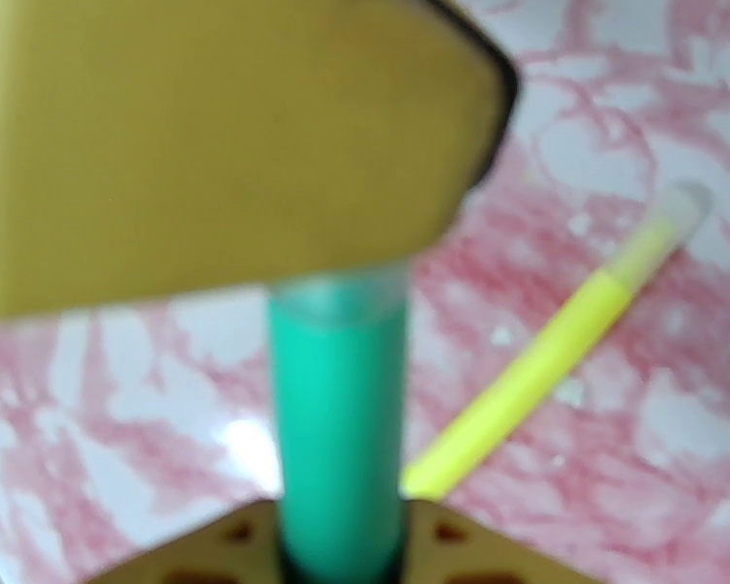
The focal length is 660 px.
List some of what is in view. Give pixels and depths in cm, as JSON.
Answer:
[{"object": "green pen", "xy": [336, 430], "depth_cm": 6.8}]

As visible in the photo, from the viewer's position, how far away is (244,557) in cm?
7.3

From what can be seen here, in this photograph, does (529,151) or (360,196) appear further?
(529,151)

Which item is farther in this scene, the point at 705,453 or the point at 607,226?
the point at 607,226

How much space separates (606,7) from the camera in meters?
0.210

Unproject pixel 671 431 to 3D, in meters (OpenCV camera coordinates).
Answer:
(0.096, 0.046, 0.183)

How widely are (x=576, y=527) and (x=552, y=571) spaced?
0.451 ft

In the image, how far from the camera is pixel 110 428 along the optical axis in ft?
0.896

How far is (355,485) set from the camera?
70mm

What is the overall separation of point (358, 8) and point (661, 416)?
184mm

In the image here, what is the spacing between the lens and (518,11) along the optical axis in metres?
0.224

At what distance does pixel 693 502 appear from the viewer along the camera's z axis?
0.176 meters

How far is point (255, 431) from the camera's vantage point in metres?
0.243

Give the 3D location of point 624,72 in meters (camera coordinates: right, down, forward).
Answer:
(0.092, -0.075, 0.204)

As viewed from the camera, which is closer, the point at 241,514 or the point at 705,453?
the point at 241,514

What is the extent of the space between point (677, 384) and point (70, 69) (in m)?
0.196

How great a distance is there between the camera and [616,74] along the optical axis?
0.674 ft

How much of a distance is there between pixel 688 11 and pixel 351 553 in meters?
0.216
